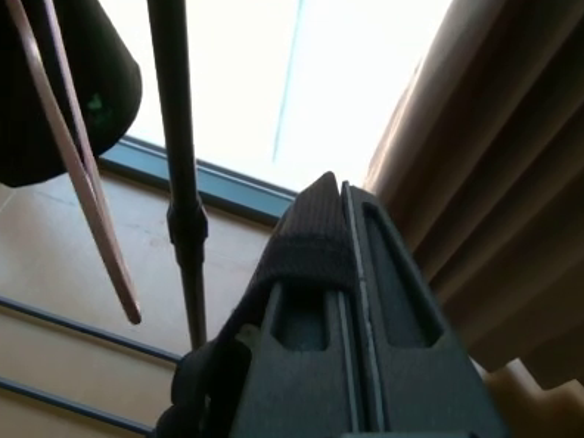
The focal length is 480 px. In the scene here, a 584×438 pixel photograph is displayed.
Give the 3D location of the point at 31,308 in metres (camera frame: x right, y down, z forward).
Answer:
(-0.603, 0.209, 1.110)

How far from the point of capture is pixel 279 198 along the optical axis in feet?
4.42

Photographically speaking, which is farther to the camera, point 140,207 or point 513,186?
point 140,207

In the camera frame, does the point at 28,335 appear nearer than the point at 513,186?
No

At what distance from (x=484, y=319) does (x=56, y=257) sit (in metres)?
1.05

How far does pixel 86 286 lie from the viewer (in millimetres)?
1168

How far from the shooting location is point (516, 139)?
0.70m

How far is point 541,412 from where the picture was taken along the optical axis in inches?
47.36

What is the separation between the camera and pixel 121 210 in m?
1.29

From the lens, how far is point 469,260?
954mm

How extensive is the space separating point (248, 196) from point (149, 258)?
1.019 feet

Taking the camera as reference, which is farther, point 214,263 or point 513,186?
point 214,263

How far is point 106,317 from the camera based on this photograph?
113.6 centimetres

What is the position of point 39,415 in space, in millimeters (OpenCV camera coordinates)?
(-537, 417, 1013)

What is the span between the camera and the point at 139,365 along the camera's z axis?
3.605 feet

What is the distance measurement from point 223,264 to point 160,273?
16.1cm

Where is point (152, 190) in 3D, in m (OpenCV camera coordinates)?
(-0.387, -0.077, 1.337)

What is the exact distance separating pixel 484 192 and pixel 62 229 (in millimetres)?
1014

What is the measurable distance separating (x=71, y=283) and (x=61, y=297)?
39 millimetres

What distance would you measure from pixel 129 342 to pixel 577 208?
0.96 m

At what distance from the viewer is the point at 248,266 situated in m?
1.27
